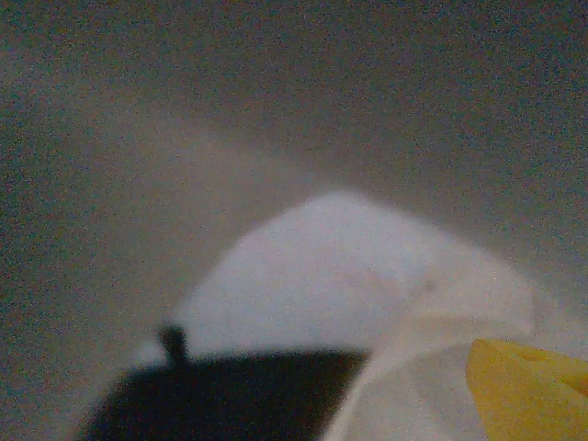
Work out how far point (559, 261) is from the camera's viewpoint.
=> 5.3 in
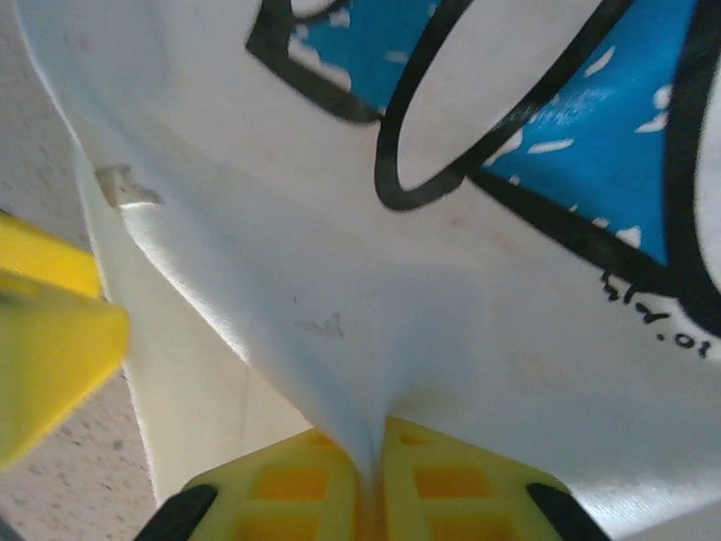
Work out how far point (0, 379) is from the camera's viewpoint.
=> 3.0 in
